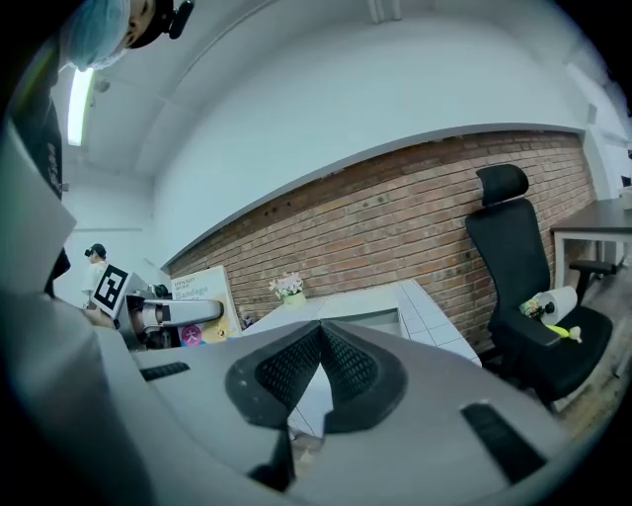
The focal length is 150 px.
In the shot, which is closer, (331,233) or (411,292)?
(411,292)

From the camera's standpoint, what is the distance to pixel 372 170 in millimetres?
747

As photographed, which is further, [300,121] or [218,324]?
[300,121]

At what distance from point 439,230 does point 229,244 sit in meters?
1.511

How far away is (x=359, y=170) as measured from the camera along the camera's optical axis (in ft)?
2.533

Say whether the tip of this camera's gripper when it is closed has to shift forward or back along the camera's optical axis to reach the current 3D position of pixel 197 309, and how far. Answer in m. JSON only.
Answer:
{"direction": "forward", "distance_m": 0.040}

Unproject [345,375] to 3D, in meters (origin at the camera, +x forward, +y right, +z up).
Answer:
(0.068, 0.015, -0.069)

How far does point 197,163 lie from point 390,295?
6.279 feet

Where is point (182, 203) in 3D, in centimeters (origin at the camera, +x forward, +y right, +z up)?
(127.3, -150.7, 52.2)

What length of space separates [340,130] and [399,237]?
2.119 ft

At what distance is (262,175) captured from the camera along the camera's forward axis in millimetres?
846

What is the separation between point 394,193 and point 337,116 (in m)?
0.532

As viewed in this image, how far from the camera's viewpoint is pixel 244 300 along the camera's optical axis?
1.172 m

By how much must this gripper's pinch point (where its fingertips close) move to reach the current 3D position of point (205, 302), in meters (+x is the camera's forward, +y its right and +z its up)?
(0.049, -0.134, -0.013)

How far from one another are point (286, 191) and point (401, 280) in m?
0.841

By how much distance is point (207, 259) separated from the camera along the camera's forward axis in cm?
135.1

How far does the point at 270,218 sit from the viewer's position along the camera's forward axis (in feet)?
3.319

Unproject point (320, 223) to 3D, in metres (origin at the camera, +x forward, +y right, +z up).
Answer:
(0.881, 0.013, 0.157)

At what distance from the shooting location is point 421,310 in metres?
0.401

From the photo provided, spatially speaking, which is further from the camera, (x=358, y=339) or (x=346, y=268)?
(x=346, y=268)

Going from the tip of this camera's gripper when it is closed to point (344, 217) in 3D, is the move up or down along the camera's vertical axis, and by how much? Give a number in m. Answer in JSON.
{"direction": "up", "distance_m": 0.236}

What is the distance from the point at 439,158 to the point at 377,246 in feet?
2.020

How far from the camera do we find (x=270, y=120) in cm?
80.3

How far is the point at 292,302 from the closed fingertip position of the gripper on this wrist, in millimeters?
750

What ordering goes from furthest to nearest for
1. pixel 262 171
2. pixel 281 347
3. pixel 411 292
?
pixel 262 171 → pixel 411 292 → pixel 281 347

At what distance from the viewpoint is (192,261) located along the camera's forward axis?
59.13 inches

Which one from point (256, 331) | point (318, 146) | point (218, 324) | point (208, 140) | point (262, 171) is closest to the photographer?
point (218, 324)
